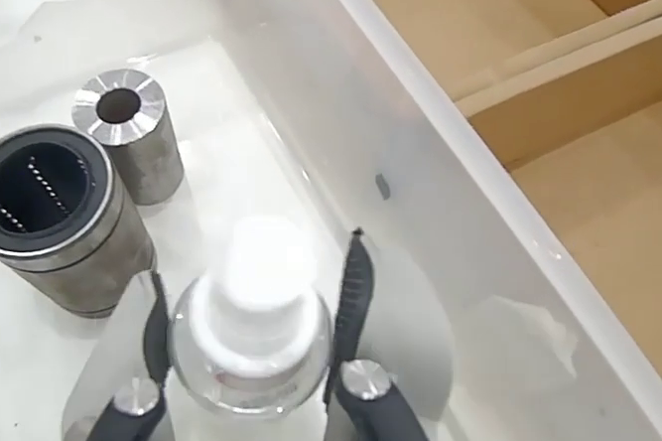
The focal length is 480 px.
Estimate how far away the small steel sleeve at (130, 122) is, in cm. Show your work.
Real span ≈ 5.8 cm
Endpoints: (95, 76), (179, 185)
Apparent span = √((179 − 95)² + (185 − 76)²) = 138 px
Distance = focal length × real span / apparent span = 480 × 5.8 / 138 = 20.2 cm
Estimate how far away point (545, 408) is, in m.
0.136
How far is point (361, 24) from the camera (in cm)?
14.5
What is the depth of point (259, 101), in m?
0.253
